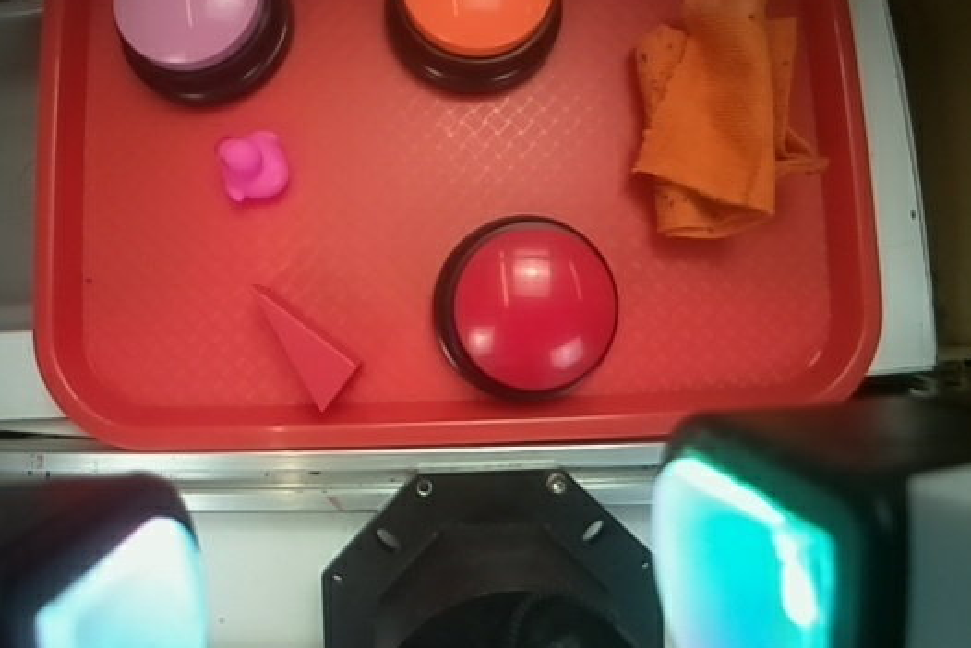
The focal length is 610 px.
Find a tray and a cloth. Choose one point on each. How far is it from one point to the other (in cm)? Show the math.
Tray: pixel (117, 377), depth ~ 29.1 cm
Cloth: pixel (717, 109), depth ~ 27.4 cm
Difference across the image ~ 31.0 cm
Depth difference = 29.1 - 27.4 = 1.7 cm
Total distance = sqrt(difference across the image**2 + depth difference**2) = sqrt(31.0**2 + 1.7**2) = 31.0 cm
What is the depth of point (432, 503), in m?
0.28
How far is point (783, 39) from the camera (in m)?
0.27
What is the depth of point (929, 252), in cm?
30.4
